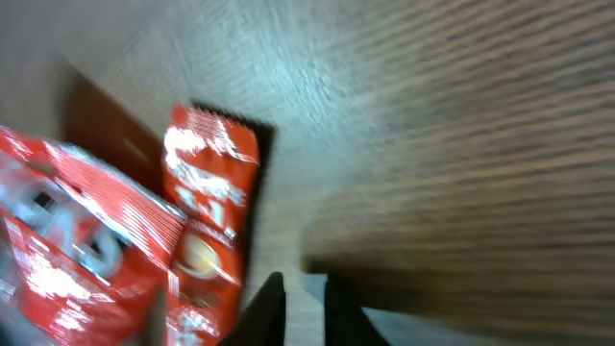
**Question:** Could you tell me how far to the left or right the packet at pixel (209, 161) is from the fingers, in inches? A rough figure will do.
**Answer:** 1 to the left

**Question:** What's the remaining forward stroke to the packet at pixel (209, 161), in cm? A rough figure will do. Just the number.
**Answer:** 1

